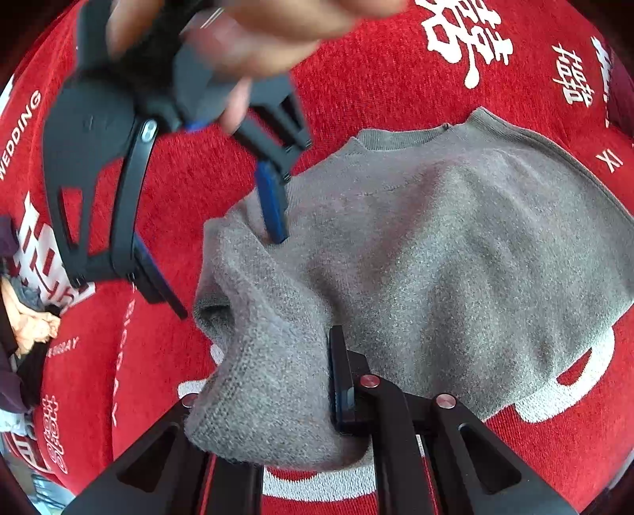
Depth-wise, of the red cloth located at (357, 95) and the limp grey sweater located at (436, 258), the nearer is the limp grey sweater.
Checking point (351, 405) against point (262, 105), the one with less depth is point (351, 405).
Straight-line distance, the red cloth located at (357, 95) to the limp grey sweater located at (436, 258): 23.0 centimeters.
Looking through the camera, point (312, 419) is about 7.5 centimeters away.
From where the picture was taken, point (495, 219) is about 14.6 centimeters away.
